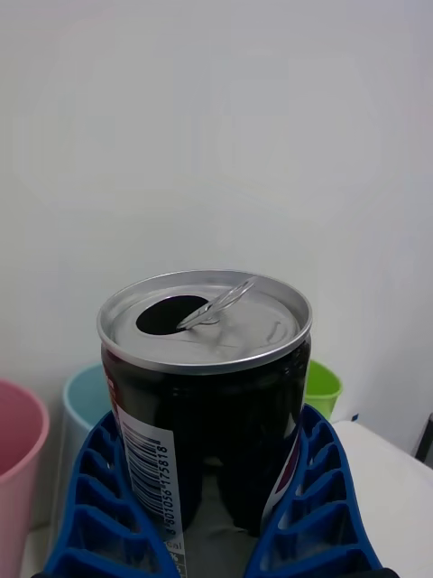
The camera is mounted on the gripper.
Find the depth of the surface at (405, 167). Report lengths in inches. 26.7
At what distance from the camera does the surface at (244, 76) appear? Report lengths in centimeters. 42.3
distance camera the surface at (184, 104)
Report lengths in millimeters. 392
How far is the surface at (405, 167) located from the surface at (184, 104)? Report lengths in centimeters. 49.5
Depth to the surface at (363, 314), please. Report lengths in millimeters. 746
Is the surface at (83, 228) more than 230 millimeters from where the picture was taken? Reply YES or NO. YES
